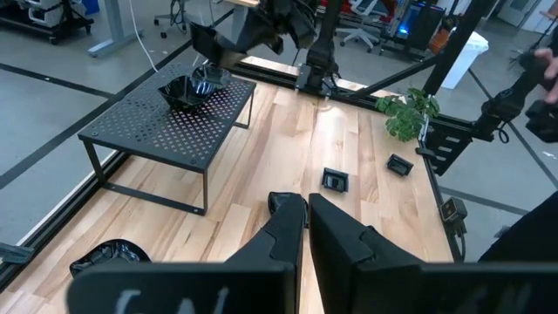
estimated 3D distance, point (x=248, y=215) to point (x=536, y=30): 697 cm
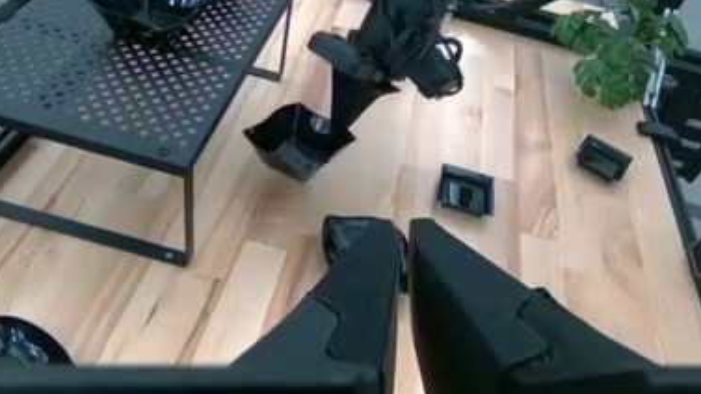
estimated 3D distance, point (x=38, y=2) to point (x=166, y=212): 23 cm
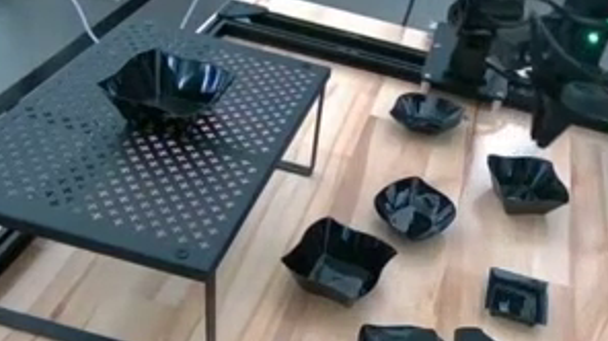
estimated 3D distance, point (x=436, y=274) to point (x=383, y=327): 12 cm
